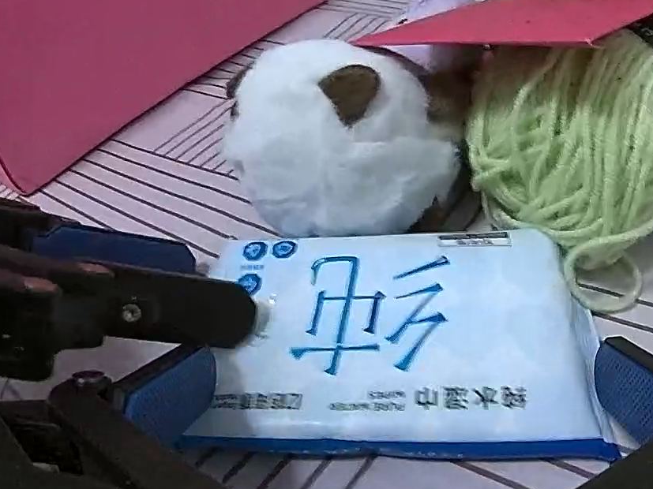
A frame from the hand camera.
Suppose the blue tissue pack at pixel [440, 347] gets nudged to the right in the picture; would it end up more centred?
no
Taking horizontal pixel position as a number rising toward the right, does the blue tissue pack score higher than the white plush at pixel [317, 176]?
yes
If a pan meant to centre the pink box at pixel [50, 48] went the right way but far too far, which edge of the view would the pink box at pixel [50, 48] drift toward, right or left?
right
